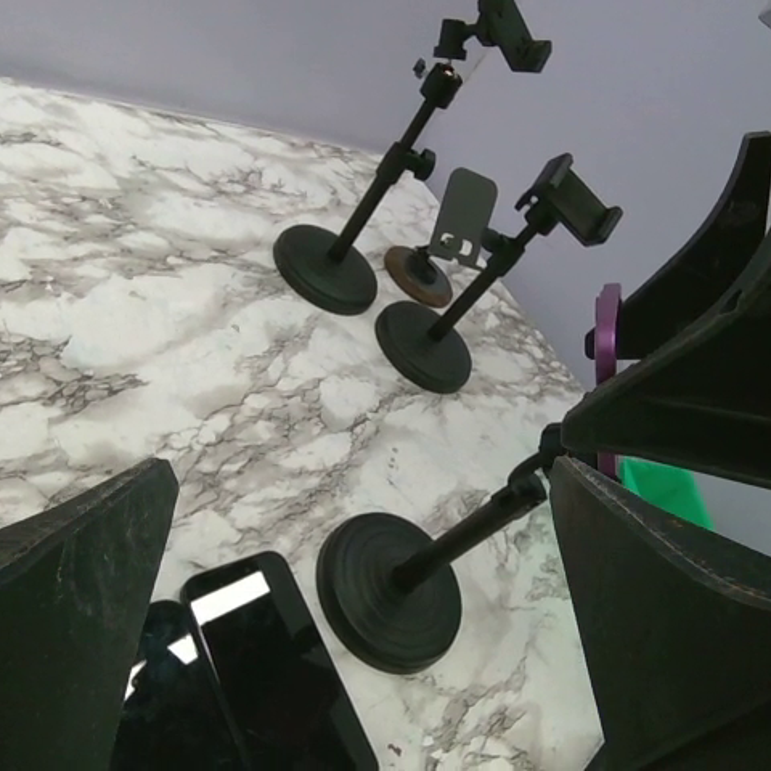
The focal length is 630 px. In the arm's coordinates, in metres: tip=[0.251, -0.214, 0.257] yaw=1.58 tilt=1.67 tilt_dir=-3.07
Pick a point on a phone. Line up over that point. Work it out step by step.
Phone: pixel (291, 710)
Going straight down, the gripper lands at: (95, 758)
Offset right in the image: about 0.092 m
Offset up in the image: about 0.037 m
Image right, in the arm's axes = (cos(yaw), sin(yaw)) = (cos(1.58), sin(1.58)) = (-0.009, 1.000)
Image up, in the arm's axes = (-sin(yaw), cos(yaw)) = (-1.000, -0.009)
Move = offset right * image right + offset up * image up = 0.092 * (-0.009, 1.000) + 0.037 * (-1.000, -0.009) = (-0.038, 0.092) m
New position = tip + move = (0.251, -0.214) + (-0.038, 0.092) = (0.213, -0.122) m
Distance to move = sqrt((-0.038)^2 + 0.092^2) = 0.100 m
Lined up before the move (within 0.02 m)? 0.100 >= 0.02, so no
